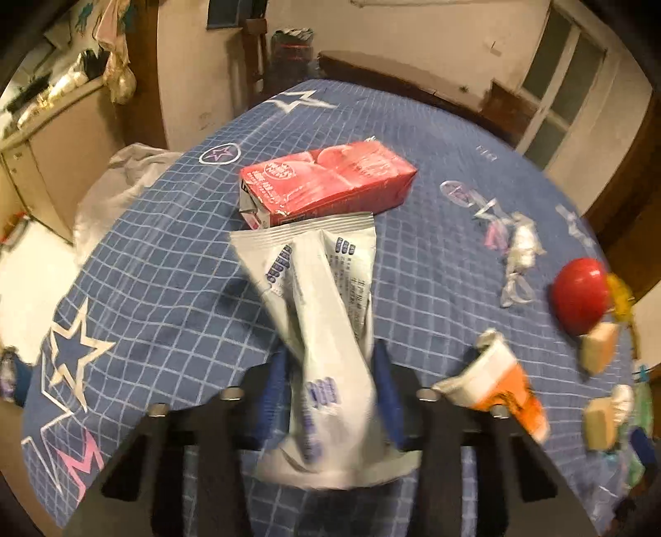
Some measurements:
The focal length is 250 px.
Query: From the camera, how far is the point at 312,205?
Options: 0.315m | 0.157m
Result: 0.157m
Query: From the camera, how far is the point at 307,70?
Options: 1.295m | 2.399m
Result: 1.295m
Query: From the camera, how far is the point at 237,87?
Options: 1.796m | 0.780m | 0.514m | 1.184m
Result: 1.184m
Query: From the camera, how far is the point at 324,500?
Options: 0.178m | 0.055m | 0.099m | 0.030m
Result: 0.099m
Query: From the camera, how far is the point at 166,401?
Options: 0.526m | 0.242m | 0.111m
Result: 0.111m
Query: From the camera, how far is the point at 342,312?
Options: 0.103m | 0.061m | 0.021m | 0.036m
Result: 0.103m
